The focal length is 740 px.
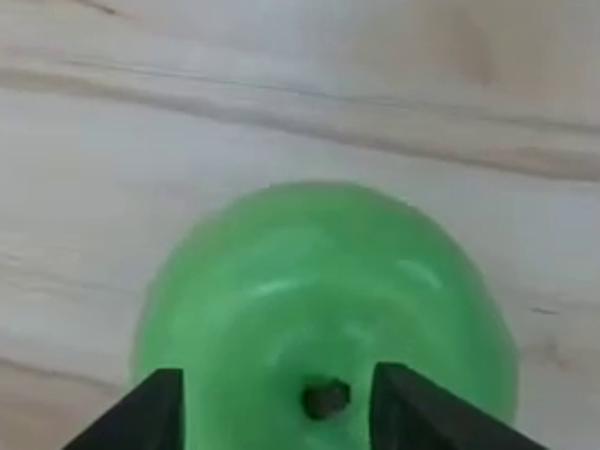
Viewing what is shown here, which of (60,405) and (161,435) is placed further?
(60,405)

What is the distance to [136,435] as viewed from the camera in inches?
3.05

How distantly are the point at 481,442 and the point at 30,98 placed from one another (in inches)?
6.50

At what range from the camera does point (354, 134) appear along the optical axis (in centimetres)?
19.5

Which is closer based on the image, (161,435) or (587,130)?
(161,435)

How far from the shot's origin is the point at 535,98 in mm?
192

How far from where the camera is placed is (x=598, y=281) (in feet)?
0.623

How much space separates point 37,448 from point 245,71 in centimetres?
12.1

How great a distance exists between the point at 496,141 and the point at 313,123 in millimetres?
46

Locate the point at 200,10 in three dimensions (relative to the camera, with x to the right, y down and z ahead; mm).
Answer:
(-27, -57, 199)

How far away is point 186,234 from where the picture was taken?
0.649 feet

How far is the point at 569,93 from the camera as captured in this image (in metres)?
0.191

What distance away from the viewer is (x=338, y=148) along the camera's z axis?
195 millimetres

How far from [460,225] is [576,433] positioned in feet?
0.193

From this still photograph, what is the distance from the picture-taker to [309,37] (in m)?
0.196

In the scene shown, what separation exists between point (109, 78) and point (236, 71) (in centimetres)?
3.5

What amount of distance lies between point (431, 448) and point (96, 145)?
14.5 cm

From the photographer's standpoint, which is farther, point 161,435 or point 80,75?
point 80,75

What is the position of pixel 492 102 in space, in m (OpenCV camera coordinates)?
(0.047, -0.030, 0.192)

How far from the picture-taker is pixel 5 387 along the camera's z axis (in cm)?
20.2

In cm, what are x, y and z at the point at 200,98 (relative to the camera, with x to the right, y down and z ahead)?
(-2.7, -3.4, 19.8)
